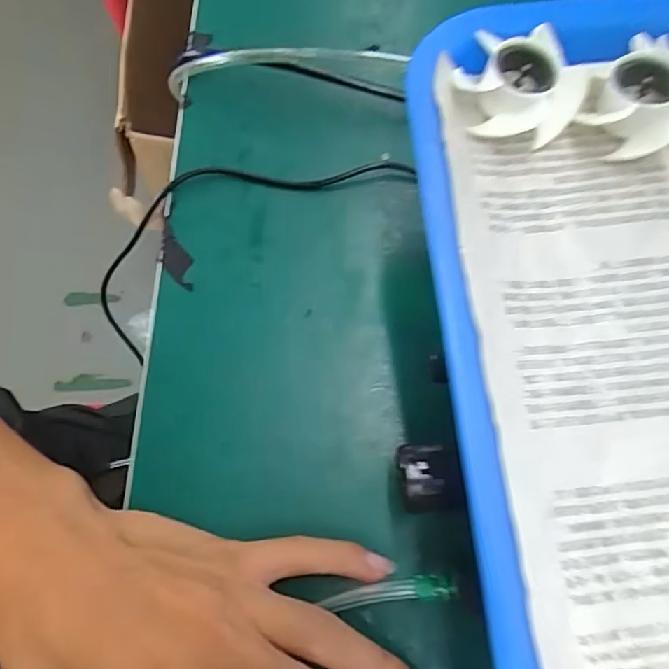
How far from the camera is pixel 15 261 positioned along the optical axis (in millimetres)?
1855

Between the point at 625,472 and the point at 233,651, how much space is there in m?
0.141

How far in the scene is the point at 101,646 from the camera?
0.188 metres

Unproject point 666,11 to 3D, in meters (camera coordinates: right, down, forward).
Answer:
(0.127, -0.123, 0.211)

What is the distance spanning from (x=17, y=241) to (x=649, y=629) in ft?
6.760

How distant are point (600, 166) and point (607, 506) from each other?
11.8cm

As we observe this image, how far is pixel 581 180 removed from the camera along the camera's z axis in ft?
0.653

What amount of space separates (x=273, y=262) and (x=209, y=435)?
94 millimetres

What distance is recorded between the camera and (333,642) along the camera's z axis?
20.5cm

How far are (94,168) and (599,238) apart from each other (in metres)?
1.715

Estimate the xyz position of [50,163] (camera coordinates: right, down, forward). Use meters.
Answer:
(-0.860, -0.517, 1.667)

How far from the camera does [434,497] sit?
0.702ft

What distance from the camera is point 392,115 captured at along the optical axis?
1.001ft

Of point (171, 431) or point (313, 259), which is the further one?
point (313, 259)

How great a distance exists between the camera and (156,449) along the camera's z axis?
0.810ft

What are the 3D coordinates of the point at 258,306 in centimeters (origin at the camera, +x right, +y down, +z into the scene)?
(-3.8, -1.4, 27.8)

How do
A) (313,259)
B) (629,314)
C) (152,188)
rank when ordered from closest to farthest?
(629,314) → (313,259) → (152,188)

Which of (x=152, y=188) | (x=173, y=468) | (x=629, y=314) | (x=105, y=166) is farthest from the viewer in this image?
(x=105, y=166)

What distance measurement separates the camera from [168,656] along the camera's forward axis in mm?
185

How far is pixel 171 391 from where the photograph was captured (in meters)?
0.257

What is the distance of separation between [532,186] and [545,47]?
49mm

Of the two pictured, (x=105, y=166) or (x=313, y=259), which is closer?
(x=313, y=259)

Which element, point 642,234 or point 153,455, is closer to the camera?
point 642,234
